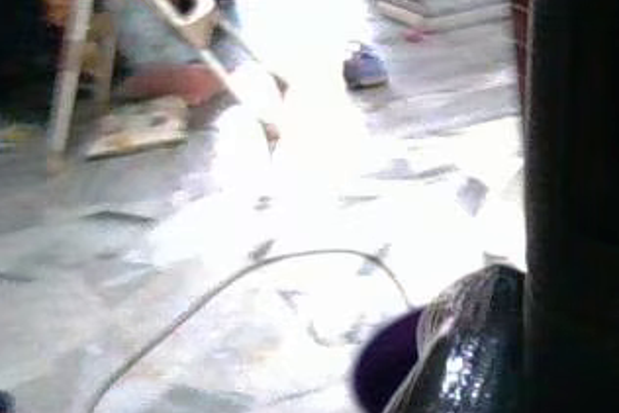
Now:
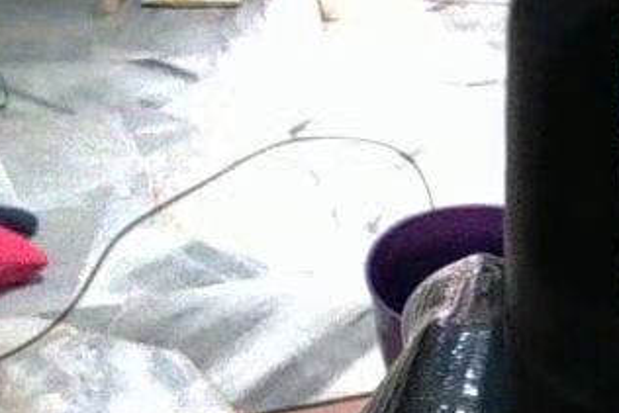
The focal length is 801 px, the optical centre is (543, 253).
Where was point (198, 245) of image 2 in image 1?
[180, 390]
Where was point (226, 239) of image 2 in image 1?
[207, 378]
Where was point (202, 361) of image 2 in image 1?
out of view
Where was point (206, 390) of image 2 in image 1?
out of view
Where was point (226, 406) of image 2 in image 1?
out of view
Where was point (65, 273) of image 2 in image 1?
out of view
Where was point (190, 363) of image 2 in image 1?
out of view
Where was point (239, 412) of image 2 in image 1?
out of view
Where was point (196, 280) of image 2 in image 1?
out of view
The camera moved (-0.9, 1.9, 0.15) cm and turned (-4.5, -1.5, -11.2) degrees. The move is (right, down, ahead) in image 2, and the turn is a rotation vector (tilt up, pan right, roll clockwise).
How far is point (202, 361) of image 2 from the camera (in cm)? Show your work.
Match in image 1: out of view, so can't triangulate
Estimated depth ≈ 119.4 cm
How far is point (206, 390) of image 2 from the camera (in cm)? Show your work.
Match in image 1: out of view, so can't triangulate
Estimated depth ≈ 114.5 cm
